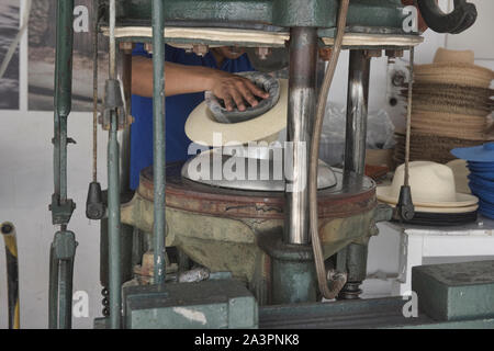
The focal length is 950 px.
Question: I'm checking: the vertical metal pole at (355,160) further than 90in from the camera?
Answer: yes

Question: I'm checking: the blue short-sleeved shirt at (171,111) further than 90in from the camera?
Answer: yes

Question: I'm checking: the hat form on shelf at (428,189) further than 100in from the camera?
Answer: yes

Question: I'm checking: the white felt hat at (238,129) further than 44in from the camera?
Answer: yes

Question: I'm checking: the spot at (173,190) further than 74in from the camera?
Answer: yes

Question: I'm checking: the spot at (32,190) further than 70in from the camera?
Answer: yes

